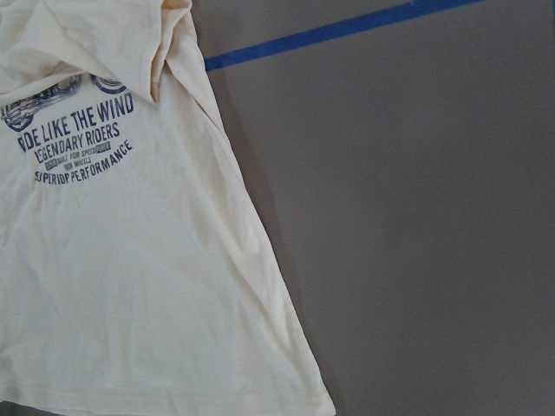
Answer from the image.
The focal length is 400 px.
<question>Please report the distance between the lens and the point at (499, 136). I need it in centimeters. Digits only.</question>
<answer>24.0</answer>
<question>Could you work out the distance between the point at (499, 136) and the point at (488, 23)? I need it in centimeters. Digits only.</question>
<answer>6.6</answer>
<question>i need the depth for the point at (249, 230)
I need it in centimeters. Digits only.</question>
<answer>30.0</answer>
<question>Please give distance of the point at (435, 337) from the point at (139, 119). I need it in centimeters. Digits only.</question>
<answer>28.6</answer>
<question>What distance separates the point at (139, 119) from the camera? I need it in centimeters. Digits only.</question>
<answer>34.1</answer>
<question>So how far away from us is the point at (78, 155) in this picture? I need it in centimeters. Digits only.</question>
<answer>37.3</answer>
